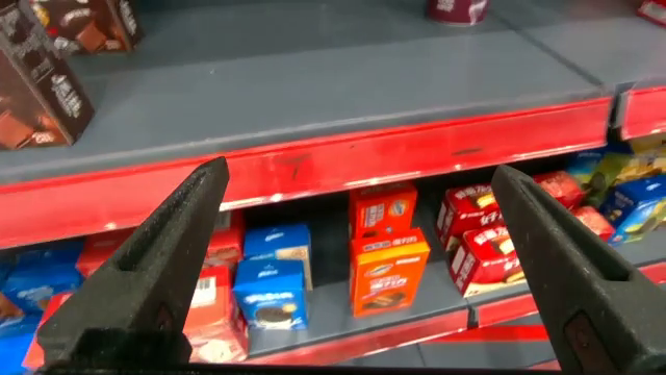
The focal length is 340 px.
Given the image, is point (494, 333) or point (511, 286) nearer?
point (511, 286)

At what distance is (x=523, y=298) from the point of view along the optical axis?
59.0 cm

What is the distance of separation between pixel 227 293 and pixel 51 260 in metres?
0.290

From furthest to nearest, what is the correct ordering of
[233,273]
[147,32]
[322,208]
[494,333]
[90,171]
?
[494,333], [322,208], [233,273], [147,32], [90,171]

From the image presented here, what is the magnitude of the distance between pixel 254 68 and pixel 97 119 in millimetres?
130

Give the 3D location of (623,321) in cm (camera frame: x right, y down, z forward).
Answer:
(5.9, 2.6, 7.0)

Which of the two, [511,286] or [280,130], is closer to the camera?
[280,130]

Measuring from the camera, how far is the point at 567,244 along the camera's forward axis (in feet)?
0.291

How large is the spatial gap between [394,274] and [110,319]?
44.1 centimetres

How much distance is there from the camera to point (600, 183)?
2.033ft

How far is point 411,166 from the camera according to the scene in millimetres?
249

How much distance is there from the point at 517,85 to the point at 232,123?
220 mm

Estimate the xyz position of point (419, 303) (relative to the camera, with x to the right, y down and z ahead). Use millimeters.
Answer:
(150, 187, 581)

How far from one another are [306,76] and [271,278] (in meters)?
0.283

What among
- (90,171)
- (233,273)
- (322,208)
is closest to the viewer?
(90,171)

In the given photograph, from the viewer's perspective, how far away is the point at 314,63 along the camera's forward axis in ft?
1.018

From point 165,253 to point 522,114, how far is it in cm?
26.0

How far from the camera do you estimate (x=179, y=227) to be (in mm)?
91

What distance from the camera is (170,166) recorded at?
0.717 ft

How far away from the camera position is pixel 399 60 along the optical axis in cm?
31.0

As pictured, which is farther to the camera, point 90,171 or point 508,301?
point 508,301

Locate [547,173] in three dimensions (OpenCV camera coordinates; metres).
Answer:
(0.400, -0.036, 0.632)

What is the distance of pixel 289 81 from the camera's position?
28.6 cm
